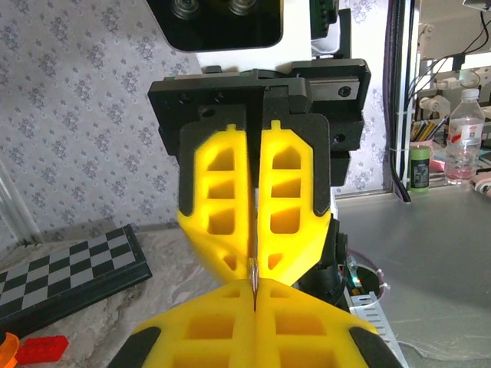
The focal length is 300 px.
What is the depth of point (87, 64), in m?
0.675
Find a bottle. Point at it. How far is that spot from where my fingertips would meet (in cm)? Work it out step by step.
Where the fingertips would meet: pixel (253, 297), depth ≈ 9.3 cm
Bottle: pixel (468, 118), depth ≈ 67.9 cm
Ahead = object depth - fingertip depth = 67.9 - 9.3 = 58.6 cm
Right of the fingertips ≈ 49.9 cm
Down from the fingertips ≈ -18.6 cm
Straight-line distance = sqrt(ahead^2 + right^2 + down^2) = sqrt(58.6^2 + 49.9^2 + (-18.6)^2) = 79.2 cm
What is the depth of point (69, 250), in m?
0.667
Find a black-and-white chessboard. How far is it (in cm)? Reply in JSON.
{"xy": [47, 289], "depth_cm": 55.6}
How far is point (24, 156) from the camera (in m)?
0.769
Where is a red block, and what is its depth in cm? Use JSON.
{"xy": [48, 349], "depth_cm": 46.2}
